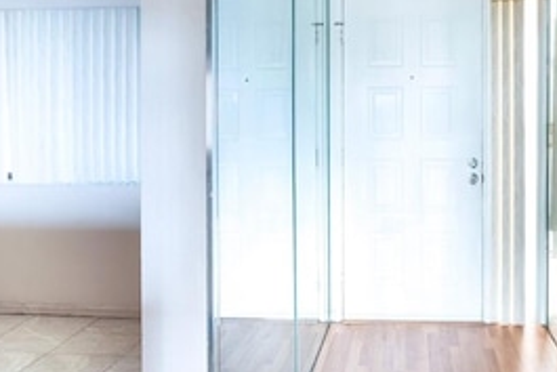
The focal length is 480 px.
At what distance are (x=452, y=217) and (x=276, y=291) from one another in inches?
63.3

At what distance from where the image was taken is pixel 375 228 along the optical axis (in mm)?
3418

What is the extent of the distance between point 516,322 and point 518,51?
1881 mm

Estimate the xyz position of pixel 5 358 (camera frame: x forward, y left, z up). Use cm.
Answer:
(343, 152, -95)

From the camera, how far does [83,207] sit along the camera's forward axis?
3860mm

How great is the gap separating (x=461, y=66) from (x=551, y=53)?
60cm

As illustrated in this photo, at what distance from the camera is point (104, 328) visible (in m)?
3.76

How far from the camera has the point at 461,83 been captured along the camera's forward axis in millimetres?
3096

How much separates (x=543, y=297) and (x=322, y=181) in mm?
1733

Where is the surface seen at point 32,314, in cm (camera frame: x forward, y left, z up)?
(407, 166, -84)

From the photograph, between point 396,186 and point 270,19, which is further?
point 396,186

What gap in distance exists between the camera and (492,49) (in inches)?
118

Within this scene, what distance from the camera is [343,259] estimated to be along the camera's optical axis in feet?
11.5

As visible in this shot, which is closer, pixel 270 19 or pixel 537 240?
pixel 270 19

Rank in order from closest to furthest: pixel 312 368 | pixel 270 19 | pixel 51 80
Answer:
pixel 270 19 → pixel 312 368 → pixel 51 80

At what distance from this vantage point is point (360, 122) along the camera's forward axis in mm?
3333

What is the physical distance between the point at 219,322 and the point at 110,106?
8.19 ft

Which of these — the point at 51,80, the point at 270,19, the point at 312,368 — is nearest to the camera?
the point at 270,19

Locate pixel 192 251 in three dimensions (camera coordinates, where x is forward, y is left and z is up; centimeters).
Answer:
(144, 21, -16)

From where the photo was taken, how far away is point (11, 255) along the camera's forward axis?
4062 mm

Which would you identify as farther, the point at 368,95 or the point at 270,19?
the point at 368,95

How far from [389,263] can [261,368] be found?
1.63 metres

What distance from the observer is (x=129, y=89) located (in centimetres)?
356
